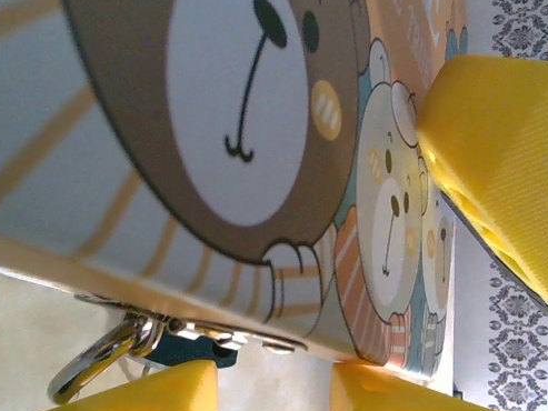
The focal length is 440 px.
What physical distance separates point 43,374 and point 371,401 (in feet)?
0.244

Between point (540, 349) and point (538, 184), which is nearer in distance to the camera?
point (538, 184)

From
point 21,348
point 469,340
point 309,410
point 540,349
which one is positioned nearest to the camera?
point 21,348

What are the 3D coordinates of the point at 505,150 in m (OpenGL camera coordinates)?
(0.045, 0.011, -0.086)

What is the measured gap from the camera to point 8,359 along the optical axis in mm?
91

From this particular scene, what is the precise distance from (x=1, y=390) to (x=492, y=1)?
2.302ft

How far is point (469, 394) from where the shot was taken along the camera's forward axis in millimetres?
611

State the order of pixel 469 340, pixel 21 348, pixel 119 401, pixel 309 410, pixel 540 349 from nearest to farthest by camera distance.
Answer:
pixel 119 401 < pixel 21 348 < pixel 309 410 < pixel 540 349 < pixel 469 340

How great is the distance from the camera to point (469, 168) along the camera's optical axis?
88 millimetres

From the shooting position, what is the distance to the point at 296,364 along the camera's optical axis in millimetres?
200

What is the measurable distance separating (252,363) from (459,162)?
0.118m

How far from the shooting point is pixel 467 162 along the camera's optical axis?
0.288ft

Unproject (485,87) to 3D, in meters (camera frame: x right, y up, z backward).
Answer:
(0.040, 0.023, -0.085)

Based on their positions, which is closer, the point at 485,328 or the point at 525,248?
the point at 525,248

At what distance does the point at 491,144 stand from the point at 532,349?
60.7cm

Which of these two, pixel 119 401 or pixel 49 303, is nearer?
pixel 119 401

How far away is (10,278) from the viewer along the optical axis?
0.092m

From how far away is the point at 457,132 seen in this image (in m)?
0.087

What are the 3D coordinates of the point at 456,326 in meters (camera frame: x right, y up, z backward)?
(0.261, -0.173, -0.620)

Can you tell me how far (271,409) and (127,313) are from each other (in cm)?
9.7

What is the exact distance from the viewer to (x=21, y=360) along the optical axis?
3.67 inches

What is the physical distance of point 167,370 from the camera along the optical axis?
0.083m

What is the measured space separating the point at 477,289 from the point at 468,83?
594 millimetres
